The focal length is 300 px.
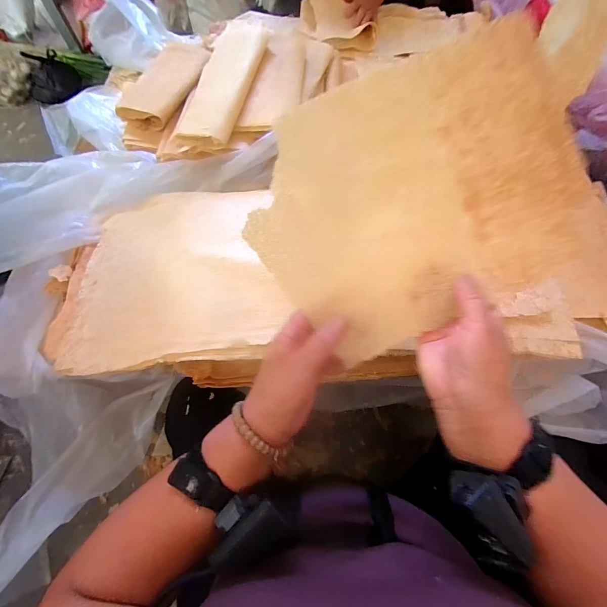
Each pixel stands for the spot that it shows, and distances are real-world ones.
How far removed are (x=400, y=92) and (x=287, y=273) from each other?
19.9cm

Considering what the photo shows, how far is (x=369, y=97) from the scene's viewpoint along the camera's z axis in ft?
0.882

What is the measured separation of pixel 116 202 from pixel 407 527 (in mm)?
655

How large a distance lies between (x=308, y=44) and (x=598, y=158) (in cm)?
58.7

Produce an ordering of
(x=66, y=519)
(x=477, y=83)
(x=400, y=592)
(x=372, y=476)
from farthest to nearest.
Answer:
(x=372, y=476) > (x=66, y=519) > (x=477, y=83) > (x=400, y=592)

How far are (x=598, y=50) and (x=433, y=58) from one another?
0.298 meters

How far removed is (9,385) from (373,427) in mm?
786

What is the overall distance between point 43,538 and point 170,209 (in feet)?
1.716

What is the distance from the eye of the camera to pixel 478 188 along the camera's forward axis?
29.8 cm

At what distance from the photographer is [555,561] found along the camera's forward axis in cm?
22.6

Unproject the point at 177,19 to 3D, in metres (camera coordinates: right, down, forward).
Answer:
(-0.662, -1.487, 1.552)

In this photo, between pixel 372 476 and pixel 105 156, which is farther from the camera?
pixel 372 476

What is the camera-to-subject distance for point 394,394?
0.448 meters

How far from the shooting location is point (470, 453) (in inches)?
9.92

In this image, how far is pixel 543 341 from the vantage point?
37.8 cm

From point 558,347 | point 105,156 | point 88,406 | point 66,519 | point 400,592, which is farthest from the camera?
point 105,156

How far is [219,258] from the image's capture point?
0.445 metres

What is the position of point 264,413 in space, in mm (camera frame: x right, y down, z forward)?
(-34, 96, 257)

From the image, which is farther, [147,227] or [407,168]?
[147,227]

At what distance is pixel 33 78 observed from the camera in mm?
1484

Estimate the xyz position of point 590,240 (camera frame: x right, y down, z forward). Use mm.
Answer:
(459, -102, 473)

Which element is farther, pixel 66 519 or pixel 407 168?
pixel 66 519

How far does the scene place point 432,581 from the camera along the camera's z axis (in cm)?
24.1
